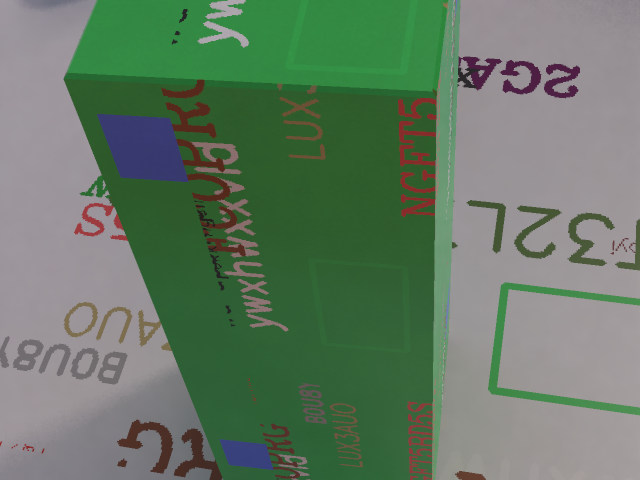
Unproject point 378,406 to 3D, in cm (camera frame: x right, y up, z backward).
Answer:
(1.6, -4.5, -27.1)

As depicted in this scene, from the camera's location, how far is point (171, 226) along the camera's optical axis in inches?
8.56

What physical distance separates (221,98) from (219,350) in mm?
94

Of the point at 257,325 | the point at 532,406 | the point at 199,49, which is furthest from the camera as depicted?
the point at 532,406

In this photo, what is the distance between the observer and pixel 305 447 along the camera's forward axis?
0.300 metres

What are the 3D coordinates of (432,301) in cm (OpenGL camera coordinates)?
(2.5, -1.4, -22.5)

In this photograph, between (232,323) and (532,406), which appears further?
(532,406)

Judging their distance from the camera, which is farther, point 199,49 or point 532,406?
point 532,406

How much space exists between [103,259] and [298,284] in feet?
0.651

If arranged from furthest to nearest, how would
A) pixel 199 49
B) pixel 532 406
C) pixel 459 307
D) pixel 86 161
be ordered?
pixel 86 161 > pixel 459 307 > pixel 532 406 > pixel 199 49

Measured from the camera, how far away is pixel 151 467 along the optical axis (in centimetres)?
35.3

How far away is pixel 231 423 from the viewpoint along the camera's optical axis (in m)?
0.294

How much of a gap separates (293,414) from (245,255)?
0.251ft

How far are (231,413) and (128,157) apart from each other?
4.37 inches

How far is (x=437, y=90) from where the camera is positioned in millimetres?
175

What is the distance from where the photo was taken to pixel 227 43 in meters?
0.185

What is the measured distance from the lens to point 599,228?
15.64 inches

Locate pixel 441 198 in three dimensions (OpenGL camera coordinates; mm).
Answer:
(27, 9, -224)

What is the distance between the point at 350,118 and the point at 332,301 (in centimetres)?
6.2

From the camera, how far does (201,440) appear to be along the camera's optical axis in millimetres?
358

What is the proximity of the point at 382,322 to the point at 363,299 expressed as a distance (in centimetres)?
1.0

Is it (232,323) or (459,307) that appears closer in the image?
(232,323)

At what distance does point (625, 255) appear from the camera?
38.9cm
